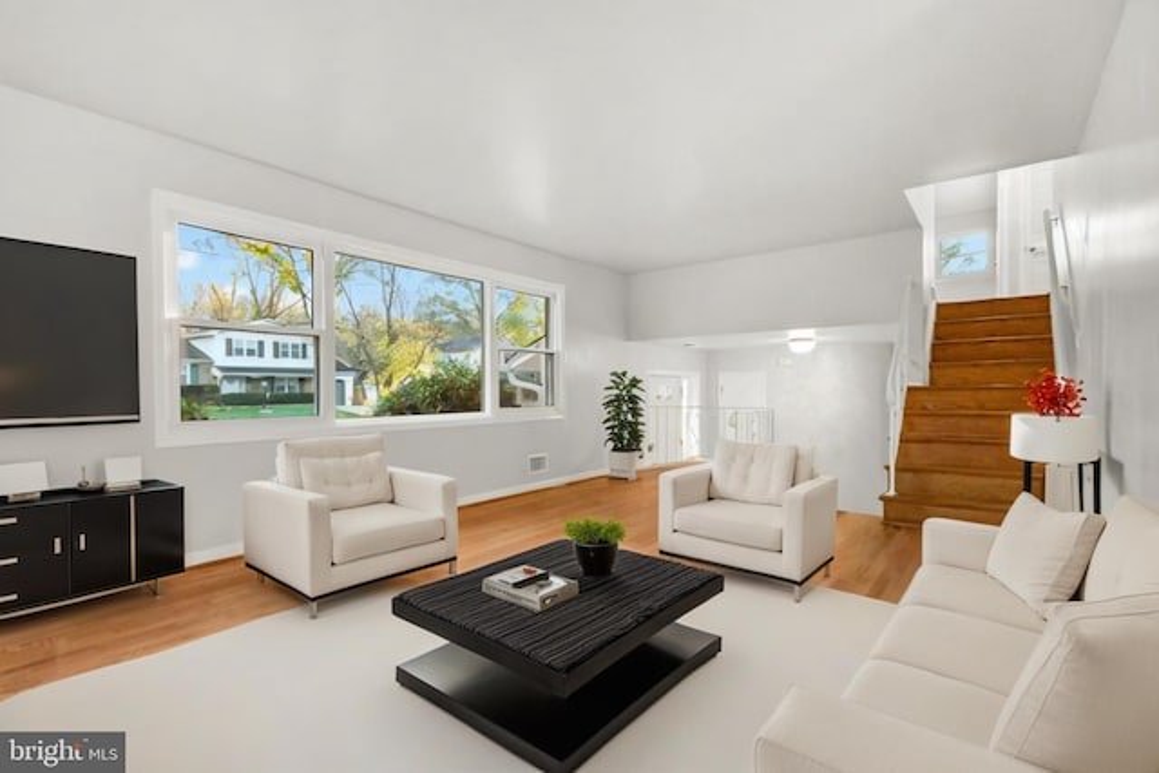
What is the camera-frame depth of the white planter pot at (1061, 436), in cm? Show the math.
Edge pixels: (1009, 438), (1101, 440)
Physical size across the view ≈ 41.2 cm
Apparent size = √((1101 − 1009)² + (440 − 438)²) = 92 px
Focal length ≈ 570 px
Depth = focal length × physical size / apparent size = 570 × 41.2 / 92 = 255.3 cm
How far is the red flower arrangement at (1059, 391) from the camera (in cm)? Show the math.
Edge pixels: (1025, 397), (1085, 397)
Physical size across the view ≈ 28.4 cm
Apparent size = 1085 − 1025 = 60 px
Depth = focal length × physical size / apparent size = 570 × 28.4 / 60 = 269.8 cm
